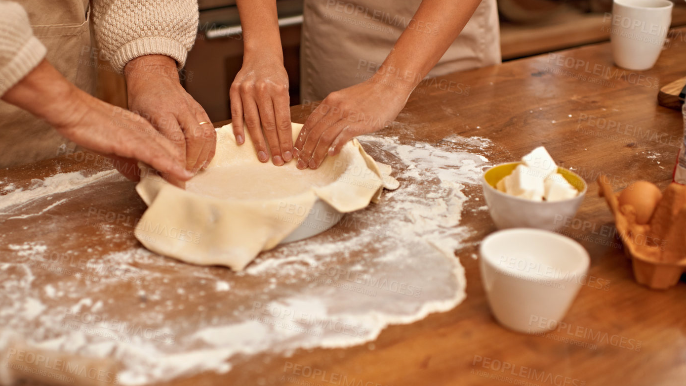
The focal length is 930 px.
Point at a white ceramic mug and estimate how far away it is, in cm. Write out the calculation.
Location: (532, 277)
Endpoints: (481, 280), (587, 271)
Size in the image = sqrt((587 - 481)^2 + (280 - 271)^2) = 106 px
Actual size: about 9.0 cm
Distance = focal length * actual size / size in the image = 930 * 9.0 / 106 = 79.0 cm
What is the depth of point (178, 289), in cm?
86.1
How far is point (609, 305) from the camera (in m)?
0.836
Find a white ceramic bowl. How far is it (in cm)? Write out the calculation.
Location: (529, 208)
Endpoints: (484, 197), (578, 207)
Size in the image = sqrt((578 - 484)^2 + (207 - 197)^2) = 95 px
Actual size: about 9.0 cm
Distance = focal length * actual size / size in the image = 930 * 9.0 / 95 = 88.1 cm
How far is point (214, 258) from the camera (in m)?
0.888
